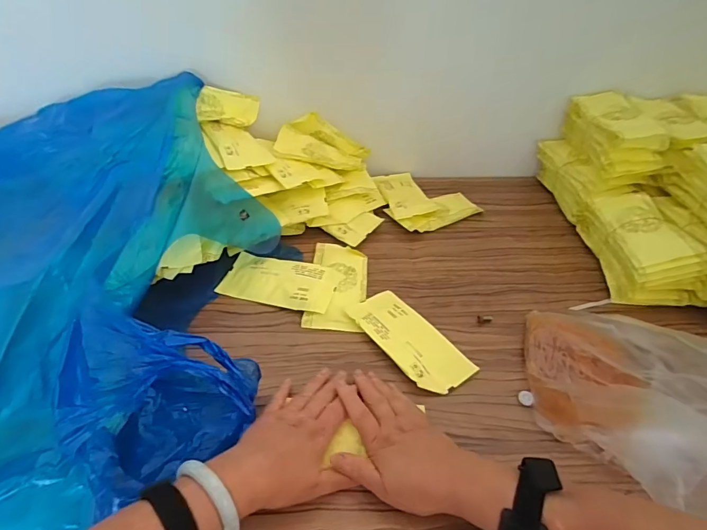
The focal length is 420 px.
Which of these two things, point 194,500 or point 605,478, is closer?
point 194,500

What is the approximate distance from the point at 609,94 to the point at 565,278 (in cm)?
35.2

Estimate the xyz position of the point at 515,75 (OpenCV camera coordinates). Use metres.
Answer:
(0.432, -0.506, 1.130)

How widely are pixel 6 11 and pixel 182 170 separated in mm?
905

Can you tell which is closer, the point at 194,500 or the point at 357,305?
the point at 194,500

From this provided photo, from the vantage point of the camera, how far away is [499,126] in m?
1.206

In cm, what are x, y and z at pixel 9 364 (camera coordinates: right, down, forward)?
(-35.4, 10.2, 43.5)

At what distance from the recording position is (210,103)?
0.740m

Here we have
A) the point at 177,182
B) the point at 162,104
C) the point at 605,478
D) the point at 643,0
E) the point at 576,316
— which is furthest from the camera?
the point at 643,0

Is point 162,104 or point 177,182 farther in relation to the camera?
point 162,104

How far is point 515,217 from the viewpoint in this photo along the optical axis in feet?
2.565

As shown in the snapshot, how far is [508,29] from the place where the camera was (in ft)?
3.720

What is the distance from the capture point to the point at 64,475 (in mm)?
398

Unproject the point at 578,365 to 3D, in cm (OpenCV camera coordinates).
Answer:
(26.7, 12.0, 50.3)

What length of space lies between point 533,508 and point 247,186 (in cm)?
56.8

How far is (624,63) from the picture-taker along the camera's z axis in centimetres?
92.1

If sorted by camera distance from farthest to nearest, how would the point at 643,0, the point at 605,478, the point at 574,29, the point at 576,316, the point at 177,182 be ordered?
the point at 574,29 → the point at 643,0 → the point at 177,182 → the point at 576,316 → the point at 605,478

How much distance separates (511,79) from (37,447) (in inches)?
48.52

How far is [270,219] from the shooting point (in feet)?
2.211

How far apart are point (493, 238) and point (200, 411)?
1.745ft

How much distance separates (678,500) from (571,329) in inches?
8.48

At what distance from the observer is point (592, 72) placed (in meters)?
0.977

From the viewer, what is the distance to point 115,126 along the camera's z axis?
25.35 inches
